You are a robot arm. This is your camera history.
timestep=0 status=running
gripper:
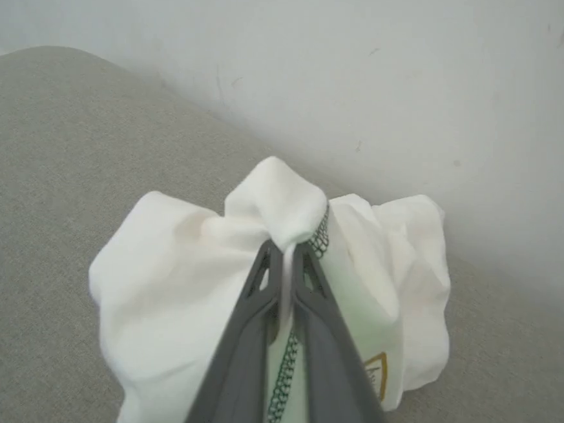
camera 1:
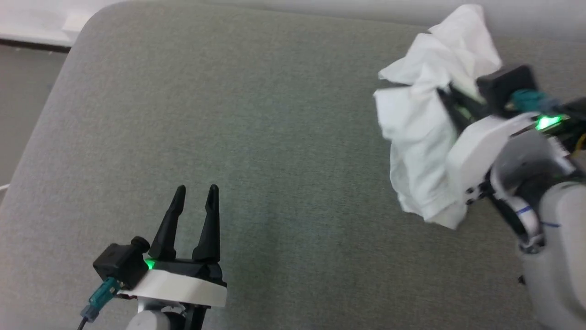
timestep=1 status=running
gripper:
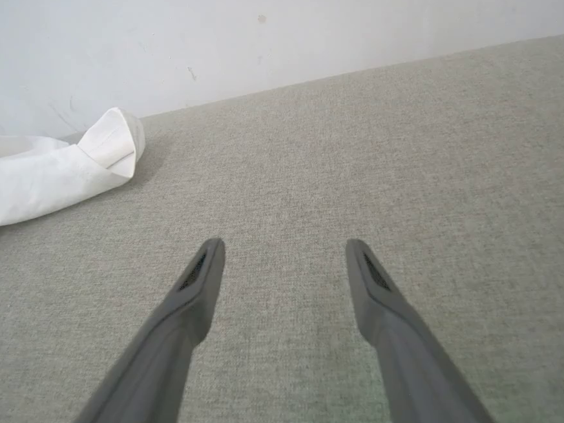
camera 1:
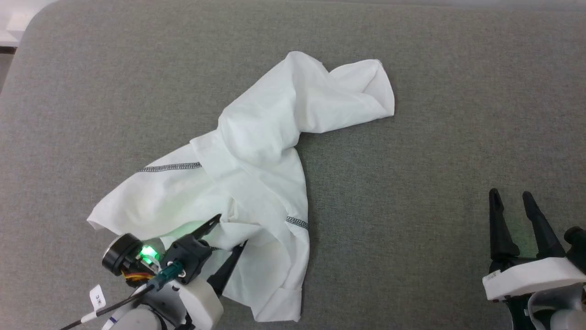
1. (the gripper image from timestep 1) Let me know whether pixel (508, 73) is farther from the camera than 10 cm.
yes
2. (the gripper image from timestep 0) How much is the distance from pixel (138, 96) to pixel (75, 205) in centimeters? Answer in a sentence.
My estimate is 19.7 cm.
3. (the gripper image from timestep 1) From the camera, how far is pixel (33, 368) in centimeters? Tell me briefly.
15.3 cm, roughly.
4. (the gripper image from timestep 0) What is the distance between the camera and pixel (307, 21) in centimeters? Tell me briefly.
Approximately 38.0 cm.
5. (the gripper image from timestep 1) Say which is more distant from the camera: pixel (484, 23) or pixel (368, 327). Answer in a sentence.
My answer is pixel (484, 23).
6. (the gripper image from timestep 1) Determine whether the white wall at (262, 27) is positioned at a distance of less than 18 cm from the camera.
no
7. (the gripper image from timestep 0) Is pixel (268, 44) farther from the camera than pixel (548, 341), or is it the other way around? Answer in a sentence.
I'd go with pixel (268, 44).
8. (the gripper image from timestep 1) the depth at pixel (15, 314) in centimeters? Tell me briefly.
About 18.0 cm from the camera.
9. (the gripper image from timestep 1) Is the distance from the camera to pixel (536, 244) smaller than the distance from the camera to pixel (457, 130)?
yes
